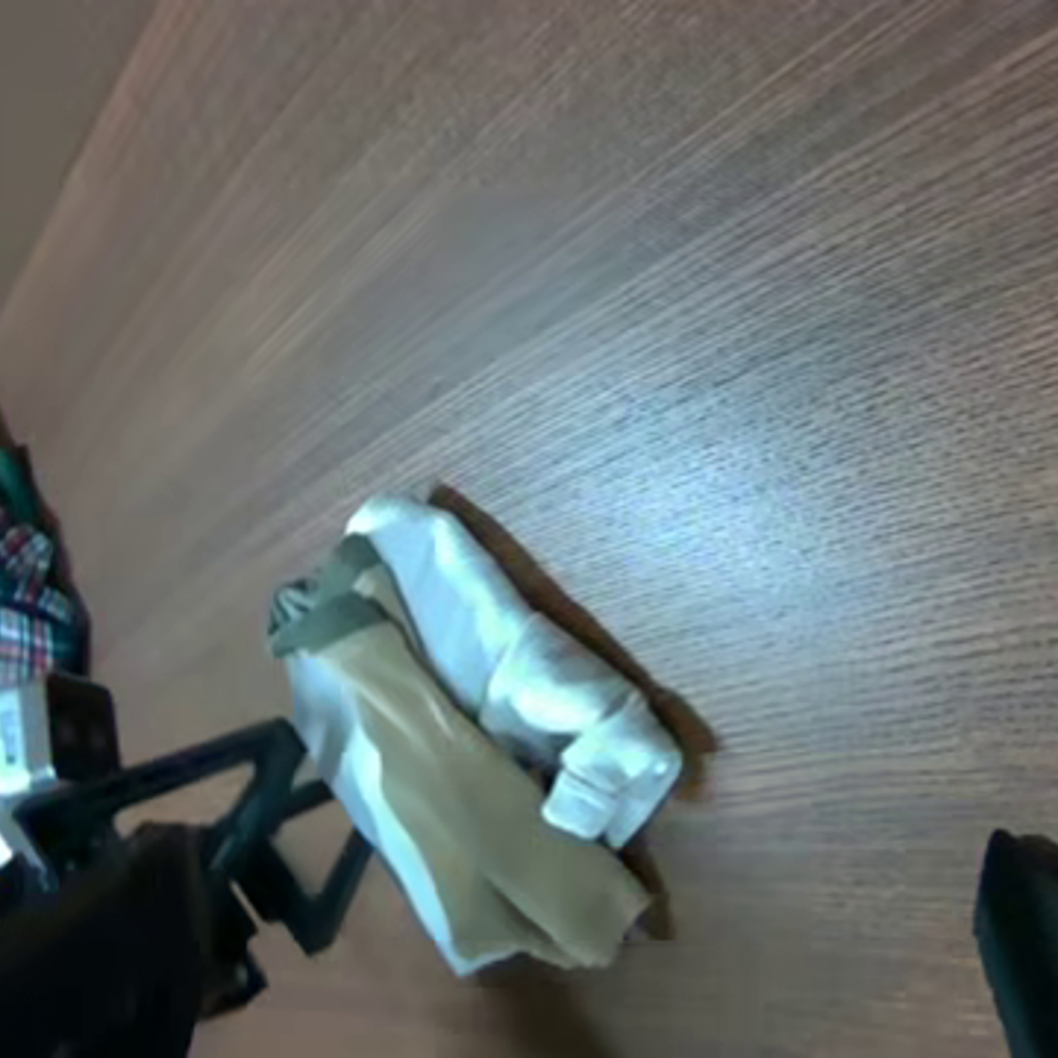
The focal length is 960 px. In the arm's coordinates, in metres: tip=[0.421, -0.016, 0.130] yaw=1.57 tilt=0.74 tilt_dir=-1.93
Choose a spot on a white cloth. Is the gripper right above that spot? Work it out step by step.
White cloth: pixel (553, 703)
Spot straight below the gripper: (1050, 600)
Offset right in the image ~ -0.137 m
Offset up in the image ~ -0.055 m
Image right, in the arm's axes = (cos(yaw), sin(yaw)) = (cos(1.57), sin(1.57)) = (0.001, 1.000)
Image up, in the arm's axes = (-sin(yaw), cos(yaw)) = (-1.000, 0.001)
Move = offset right * image right + offset up * image up = -0.137 * (0.001, 1.000) + (-0.055) * (-1.000, 0.001) = (0.055, -0.137) m
Target = tip + move = (0.421, -0.016) + (0.055, -0.137) = (0.476, -0.153) m
Distance to move = sqrt(0.055**2 + (-0.137)**2) = 0.148 m
Lined up (within 0.02 m)? 0.148 >= 0.02, so no
